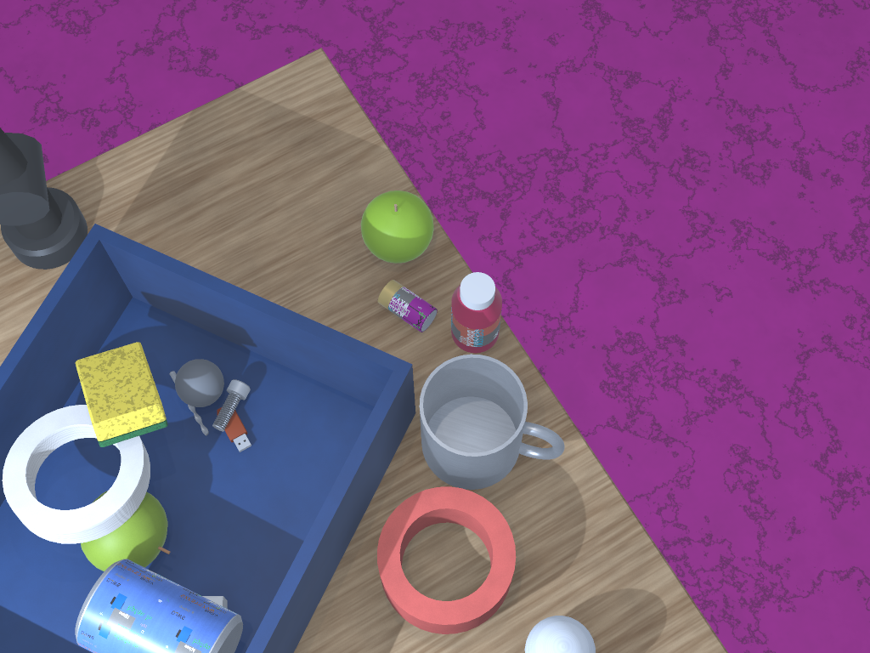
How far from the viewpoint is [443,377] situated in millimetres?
1001

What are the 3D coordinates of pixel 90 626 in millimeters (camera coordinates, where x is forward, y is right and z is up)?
(901, -261, -227)

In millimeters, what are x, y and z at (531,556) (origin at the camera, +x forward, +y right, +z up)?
(1015, 82, -196)

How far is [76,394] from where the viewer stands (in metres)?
1.073

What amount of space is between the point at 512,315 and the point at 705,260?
32.2cm

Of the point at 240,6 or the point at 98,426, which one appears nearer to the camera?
the point at 98,426

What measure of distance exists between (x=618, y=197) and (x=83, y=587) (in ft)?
3.880

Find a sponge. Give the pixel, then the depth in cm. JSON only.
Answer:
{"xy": [121, 394], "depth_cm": 95.1}

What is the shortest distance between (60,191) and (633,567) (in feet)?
2.062

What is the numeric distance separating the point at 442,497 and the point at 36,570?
1.154ft

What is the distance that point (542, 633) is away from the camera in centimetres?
94.1

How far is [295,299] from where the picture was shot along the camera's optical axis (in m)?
1.112

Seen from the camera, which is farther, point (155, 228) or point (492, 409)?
point (155, 228)

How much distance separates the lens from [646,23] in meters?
2.067

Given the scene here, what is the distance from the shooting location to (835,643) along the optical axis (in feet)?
5.418

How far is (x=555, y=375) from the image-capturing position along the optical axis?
1.811 m

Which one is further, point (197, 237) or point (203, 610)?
point (197, 237)

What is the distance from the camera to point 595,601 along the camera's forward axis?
1.000 m
